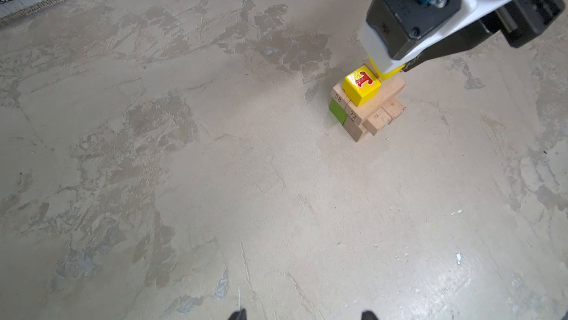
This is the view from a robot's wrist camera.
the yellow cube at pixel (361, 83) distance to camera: 27 cm.
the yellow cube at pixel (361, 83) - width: 3 cm.
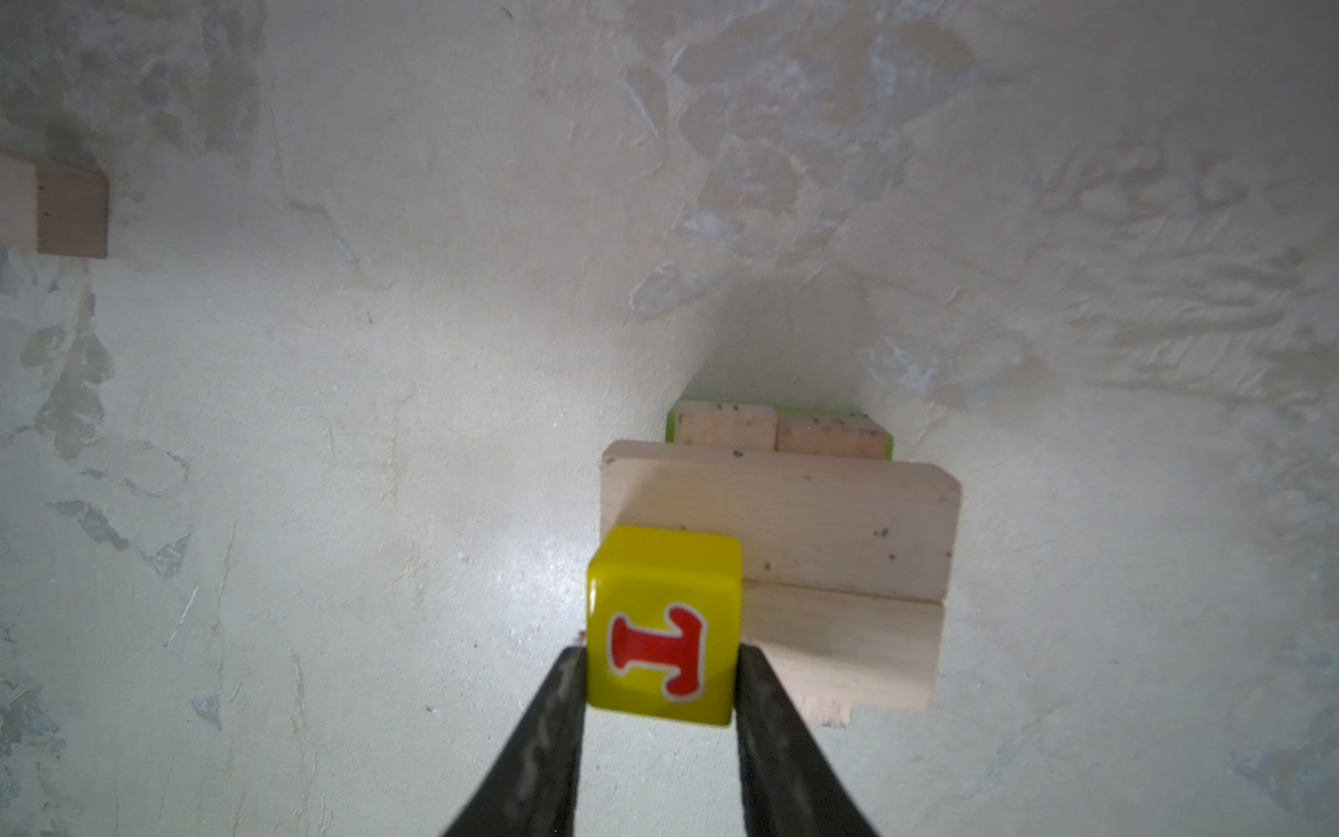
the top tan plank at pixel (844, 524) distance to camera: 10 cm.
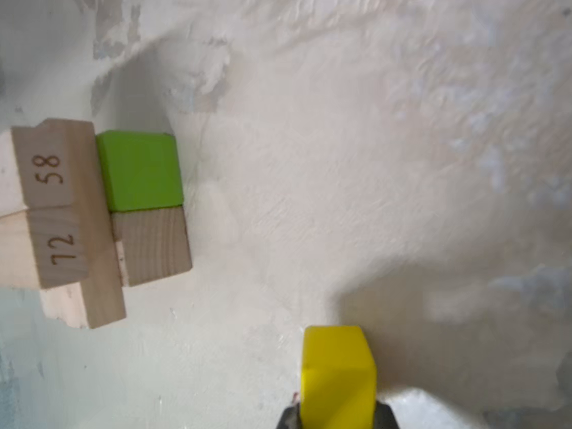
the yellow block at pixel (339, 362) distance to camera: 9 cm.
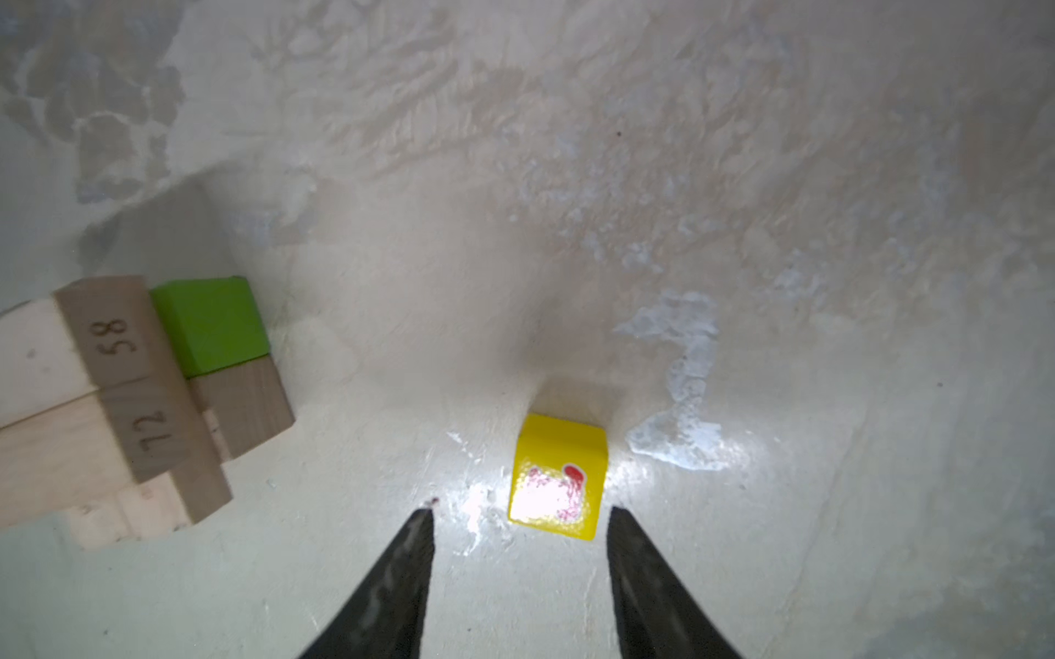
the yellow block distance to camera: 12 cm.
